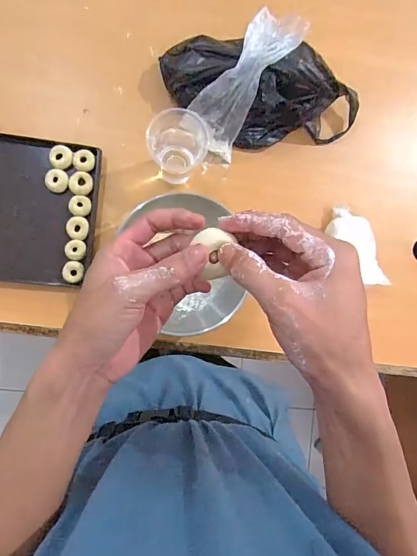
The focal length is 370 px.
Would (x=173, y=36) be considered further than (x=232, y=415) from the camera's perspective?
Yes

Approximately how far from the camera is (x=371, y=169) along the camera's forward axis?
0.743 m

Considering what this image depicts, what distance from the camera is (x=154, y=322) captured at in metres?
0.316

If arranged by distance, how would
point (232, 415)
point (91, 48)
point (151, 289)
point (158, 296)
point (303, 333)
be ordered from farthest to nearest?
point (91, 48) → point (232, 415) → point (158, 296) → point (151, 289) → point (303, 333)

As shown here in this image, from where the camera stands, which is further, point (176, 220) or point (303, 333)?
point (176, 220)

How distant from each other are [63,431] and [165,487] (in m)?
0.090

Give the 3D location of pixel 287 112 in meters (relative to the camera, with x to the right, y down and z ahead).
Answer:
(0.135, -0.283, 0.634)

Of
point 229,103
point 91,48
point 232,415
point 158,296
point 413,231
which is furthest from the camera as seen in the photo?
point 413,231

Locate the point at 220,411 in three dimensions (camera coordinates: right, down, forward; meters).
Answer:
(0.015, 0.159, 0.443)

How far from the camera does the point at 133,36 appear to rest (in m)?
0.666

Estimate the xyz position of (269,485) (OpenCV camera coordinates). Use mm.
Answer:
(48, 165, 296)

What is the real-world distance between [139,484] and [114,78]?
0.651m

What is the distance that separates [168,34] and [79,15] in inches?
6.24

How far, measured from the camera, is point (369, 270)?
664mm

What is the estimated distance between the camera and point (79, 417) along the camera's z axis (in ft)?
0.940

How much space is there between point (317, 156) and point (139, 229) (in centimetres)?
54.0

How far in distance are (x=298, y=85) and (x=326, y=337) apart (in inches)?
20.16

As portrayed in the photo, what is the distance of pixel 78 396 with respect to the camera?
27.7cm

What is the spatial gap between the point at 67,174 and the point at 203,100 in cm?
26.0

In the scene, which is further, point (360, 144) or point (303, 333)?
point (360, 144)

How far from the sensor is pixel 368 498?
0.261 metres

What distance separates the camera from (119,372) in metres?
0.288

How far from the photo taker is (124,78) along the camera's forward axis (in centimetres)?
66.7
